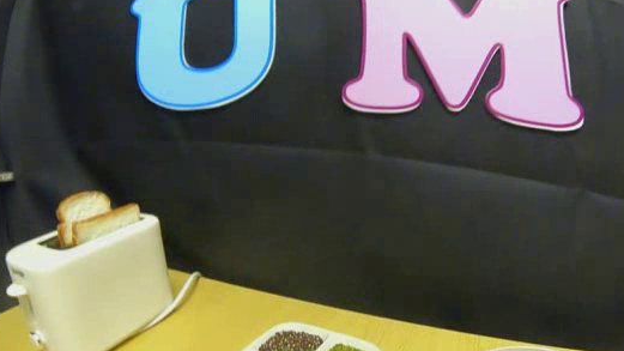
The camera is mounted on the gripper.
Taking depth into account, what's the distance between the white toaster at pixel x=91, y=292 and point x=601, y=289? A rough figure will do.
29 inches.

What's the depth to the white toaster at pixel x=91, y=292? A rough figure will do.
16 inches.

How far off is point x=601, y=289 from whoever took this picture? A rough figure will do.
18 inches.

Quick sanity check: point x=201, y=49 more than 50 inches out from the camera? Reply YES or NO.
NO.

